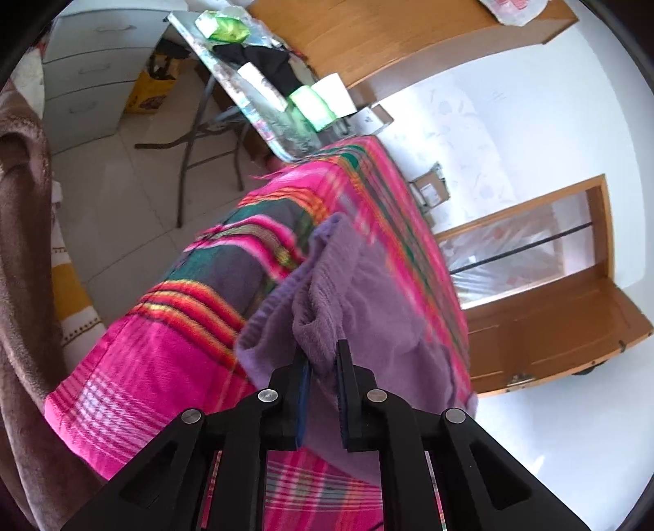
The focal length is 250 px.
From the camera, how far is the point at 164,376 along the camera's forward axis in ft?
0.304

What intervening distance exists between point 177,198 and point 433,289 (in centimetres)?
91.6

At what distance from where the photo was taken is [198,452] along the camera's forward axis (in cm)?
5.2

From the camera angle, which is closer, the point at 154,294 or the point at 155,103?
the point at 154,294

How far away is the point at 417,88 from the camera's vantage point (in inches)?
44.09

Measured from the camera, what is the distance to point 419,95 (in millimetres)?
1142

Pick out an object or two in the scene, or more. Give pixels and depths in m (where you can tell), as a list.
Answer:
- folding table (254, 102): 0.404 m
- open wooden door (552, 327)

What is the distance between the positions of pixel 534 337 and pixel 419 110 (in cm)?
161.3

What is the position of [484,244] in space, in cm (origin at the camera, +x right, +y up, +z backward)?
(125.4, 28.7, -170.4)

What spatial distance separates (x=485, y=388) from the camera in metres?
1.134

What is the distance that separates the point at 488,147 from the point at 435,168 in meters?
0.386

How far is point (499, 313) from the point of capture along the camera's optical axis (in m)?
1.672

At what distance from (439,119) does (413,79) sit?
0.961 feet

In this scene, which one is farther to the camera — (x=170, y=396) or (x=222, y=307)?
(x=222, y=307)

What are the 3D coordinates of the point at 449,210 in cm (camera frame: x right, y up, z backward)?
(79.8, 45.4, -145.4)

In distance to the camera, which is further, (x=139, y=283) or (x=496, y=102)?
(x=496, y=102)

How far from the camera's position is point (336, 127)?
711 millimetres

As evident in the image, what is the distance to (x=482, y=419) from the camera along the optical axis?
1216 millimetres
